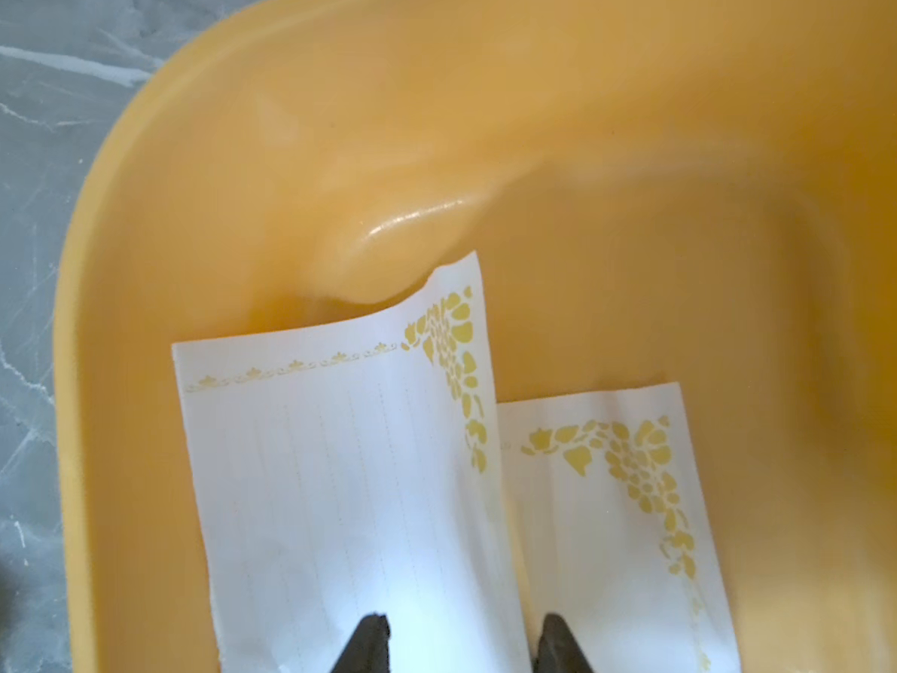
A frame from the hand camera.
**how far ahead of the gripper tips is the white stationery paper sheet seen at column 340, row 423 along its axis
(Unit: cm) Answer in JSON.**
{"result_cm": 4.9}

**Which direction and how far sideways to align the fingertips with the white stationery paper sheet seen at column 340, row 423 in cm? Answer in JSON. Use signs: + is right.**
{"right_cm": -3.0}

